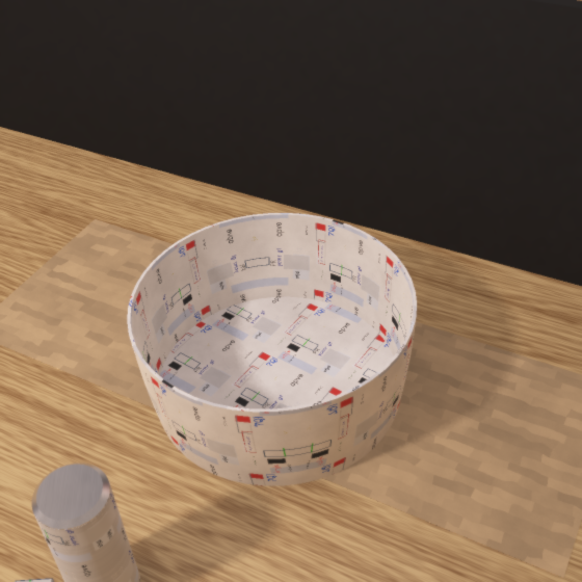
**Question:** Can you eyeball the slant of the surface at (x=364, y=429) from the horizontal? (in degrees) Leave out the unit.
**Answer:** 85

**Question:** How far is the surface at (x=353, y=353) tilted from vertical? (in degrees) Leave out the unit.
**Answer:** 90

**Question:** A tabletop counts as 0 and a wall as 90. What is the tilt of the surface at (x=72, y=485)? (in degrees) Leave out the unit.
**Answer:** 0

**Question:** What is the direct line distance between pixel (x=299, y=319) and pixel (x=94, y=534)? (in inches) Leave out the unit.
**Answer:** 14.0

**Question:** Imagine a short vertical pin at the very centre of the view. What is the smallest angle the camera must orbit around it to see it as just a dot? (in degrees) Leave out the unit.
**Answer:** 48

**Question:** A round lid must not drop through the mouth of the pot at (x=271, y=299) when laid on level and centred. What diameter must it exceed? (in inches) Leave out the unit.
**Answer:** 9.8

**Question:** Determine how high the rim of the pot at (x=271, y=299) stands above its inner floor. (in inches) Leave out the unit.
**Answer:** 4.1

